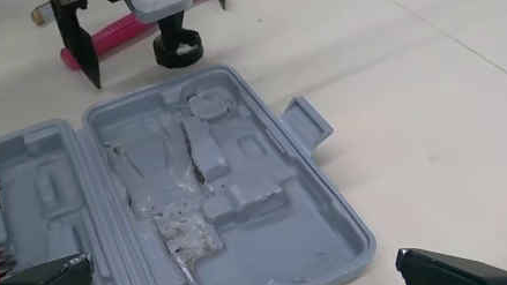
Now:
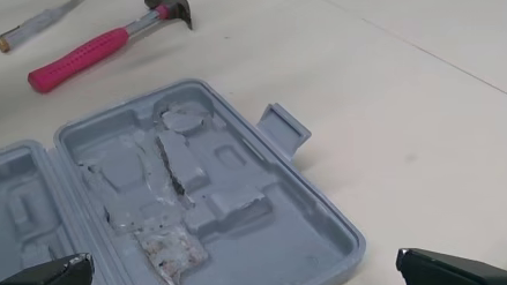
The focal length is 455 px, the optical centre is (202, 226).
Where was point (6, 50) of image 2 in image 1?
[40, 22]
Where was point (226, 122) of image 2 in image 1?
[251, 112]
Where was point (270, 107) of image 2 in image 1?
[295, 101]
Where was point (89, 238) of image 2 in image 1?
[111, 220]
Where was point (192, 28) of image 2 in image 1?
[225, 8]
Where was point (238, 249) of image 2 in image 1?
[252, 241]
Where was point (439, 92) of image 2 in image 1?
[471, 90]
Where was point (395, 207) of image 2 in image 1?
[412, 208]
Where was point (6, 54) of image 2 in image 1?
[40, 27]
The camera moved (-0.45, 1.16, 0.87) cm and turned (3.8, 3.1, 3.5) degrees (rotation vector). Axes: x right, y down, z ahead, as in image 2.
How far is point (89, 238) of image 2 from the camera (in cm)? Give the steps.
Same point in image 1: (111, 220)
Lens distortion: small
Without the rotation = (111, 220) rotated by (-3.8, -3.1, -3.5) degrees = (86, 257)
Disparity in y = 257 - 238 = 19 px
Pixels from centre = 257 - 226 = 31 px
Depth = (focal length * move down - pixels from centre * move ahead) / disparity = (455 * 1.16 - 31 * 0.87) / 19 = (527.8 - 26.97) / 19 = 500.83 / 19 = 26.4 cm
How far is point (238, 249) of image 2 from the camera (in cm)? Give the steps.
Same point in image 1: (252, 241)
Lens distortion: small
Without the rotation = (252, 241) rotated by (-3.8, -3.1, -3.5) degrees = (229, 269)
Disparity in y = 269 - 249 = 20 px
Pixels from centre = 269 - 226 = 43 px
Depth = (focal length * move down - pixels from centre * move ahead) / disparity = (455 * 1.16 - 43 * 0.87) / 20 = (527.8 - 37.41) / 20 = 490.39 / 20 = 24.5 cm
